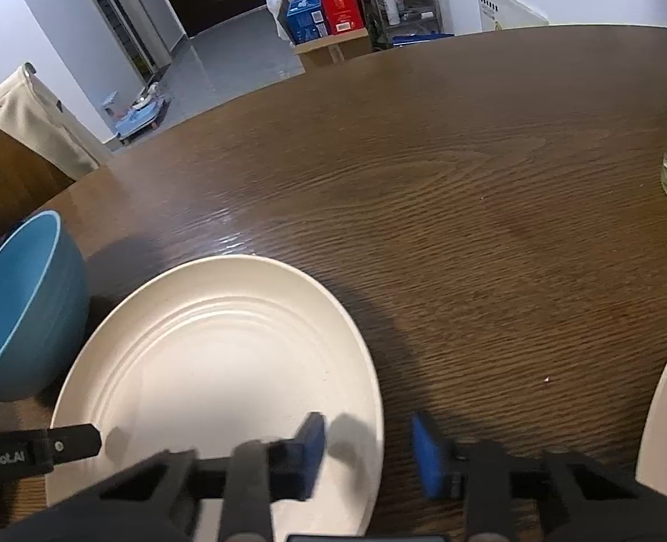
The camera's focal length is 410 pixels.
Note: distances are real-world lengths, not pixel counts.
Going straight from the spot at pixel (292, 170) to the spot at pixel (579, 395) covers two hundred thirty-four millimetres.
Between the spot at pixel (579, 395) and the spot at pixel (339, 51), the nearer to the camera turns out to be the spot at pixel (579, 395).
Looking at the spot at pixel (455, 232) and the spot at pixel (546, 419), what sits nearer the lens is the spot at pixel (546, 419).
